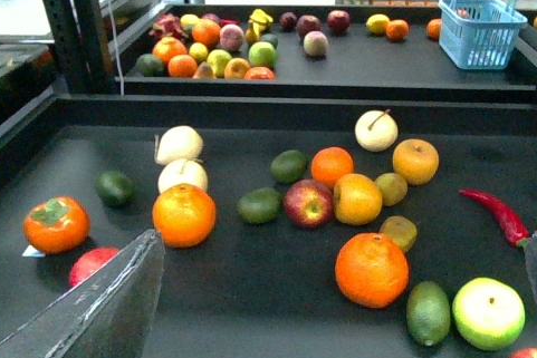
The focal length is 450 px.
Input: Using clock directions with 12 straight ahead, is the lemon nearer 9 o'clock or 3 o'clock for someone in front of the camera facing it?
Output: 9 o'clock.
Input: Exchanging the golden apple at x=415, y=162 with the red chilli, does the golden apple at x=415, y=162 travel toward the image's left or right side?
Output: Right.
Input: If the camera photo were rotated 360 degrees, which side of the golden apple at x=415, y=162 would the red chilli appear on: right or left?
Output: Right.
Input: Cutting away the image from the bottom up, is the green apple at x=489, y=312 gone before the red chilli?
Output: Yes.
Input: Scanning upward from the bottom edge of the image, which of the green apple at x=489, y=312 or the red chilli do you hit last?
Output: The red chilli.
Input: Claim one: the green apple at x=489, y=312 sits left of the lemon. Claim two: the green apple at x=489, y=312 sits right of the lemon. Which claim is false, the first claim or the second claim?
Output: The first claim.
